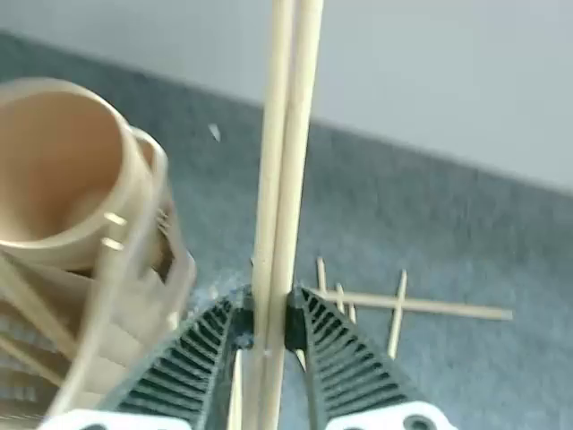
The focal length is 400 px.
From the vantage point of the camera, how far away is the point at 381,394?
83 millimetres

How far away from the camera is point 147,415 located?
0.252 feet

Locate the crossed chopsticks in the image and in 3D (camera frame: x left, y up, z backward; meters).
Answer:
[403,304], at (-0.092, -0.075, -0.342)

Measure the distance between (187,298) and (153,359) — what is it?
23.7cm

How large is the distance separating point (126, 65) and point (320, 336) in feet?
1.36

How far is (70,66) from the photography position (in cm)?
41.8

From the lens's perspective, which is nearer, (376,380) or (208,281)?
(376,380)

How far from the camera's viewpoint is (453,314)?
0.34 m

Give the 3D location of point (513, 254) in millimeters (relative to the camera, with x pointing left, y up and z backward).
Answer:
(-202, -36, -373)

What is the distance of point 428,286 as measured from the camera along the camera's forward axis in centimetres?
35.1

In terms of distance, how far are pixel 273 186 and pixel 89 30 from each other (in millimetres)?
411

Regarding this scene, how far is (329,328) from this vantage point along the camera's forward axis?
0.341 feet

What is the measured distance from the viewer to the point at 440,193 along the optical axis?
0.39 meters

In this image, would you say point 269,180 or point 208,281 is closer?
point 269,180

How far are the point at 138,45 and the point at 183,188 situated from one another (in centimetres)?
17.0

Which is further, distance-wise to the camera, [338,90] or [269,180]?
[338,90]

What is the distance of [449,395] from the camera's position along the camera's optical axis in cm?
31.8

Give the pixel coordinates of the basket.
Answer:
(170,269)

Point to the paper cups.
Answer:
(54, 161)

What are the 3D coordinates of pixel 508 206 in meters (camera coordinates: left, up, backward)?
(-0.208, 0.009, -0.393)
